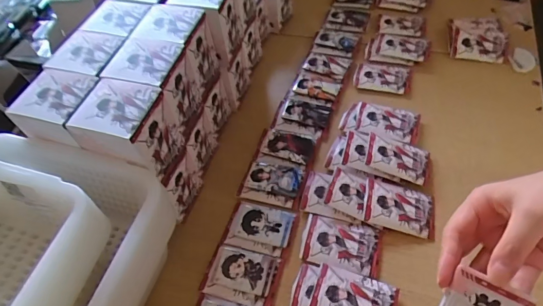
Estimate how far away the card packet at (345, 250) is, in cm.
52.0
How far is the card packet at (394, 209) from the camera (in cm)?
53.8
